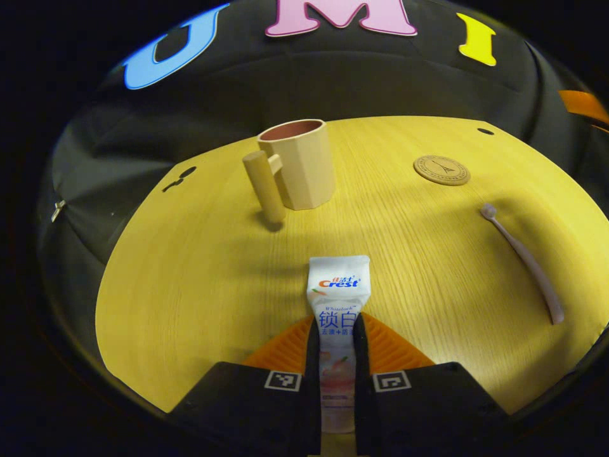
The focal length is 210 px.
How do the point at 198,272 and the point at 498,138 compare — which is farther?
the point at 498,138

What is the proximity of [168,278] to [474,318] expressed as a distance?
34.2 centimetres

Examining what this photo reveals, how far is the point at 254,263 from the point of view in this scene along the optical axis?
206 mm

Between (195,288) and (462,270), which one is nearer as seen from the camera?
(462,270)

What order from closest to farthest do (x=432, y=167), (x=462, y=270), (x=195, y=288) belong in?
(x=462, y=270) → (x=195, y=288) → (x=432, y=167)

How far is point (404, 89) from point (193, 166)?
23.37 inches

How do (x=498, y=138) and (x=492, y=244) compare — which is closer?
(x=492, y=244)

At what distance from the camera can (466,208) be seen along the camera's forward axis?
190mm

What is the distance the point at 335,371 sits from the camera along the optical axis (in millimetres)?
97

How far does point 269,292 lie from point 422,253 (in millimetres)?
150

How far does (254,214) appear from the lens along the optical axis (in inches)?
10.23

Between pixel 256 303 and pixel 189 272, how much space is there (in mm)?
108

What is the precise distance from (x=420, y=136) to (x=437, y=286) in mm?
367

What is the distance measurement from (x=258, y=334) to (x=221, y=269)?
3.65 inches

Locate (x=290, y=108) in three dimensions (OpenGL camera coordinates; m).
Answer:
(-0.050, 0.344, -0.436)

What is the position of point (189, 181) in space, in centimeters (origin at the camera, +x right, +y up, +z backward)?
(-26.3, 12.0, -39.7)

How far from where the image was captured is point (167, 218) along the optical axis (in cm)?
31.7

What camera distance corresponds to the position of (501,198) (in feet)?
0.603

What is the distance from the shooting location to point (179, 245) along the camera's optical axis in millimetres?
255

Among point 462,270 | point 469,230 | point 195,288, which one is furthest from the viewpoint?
point 195,288

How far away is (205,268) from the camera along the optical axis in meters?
0.215

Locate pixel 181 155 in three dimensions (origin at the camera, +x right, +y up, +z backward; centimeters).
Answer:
(-39.5, 25.4, -51.0)

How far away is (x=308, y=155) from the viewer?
19.7 cm
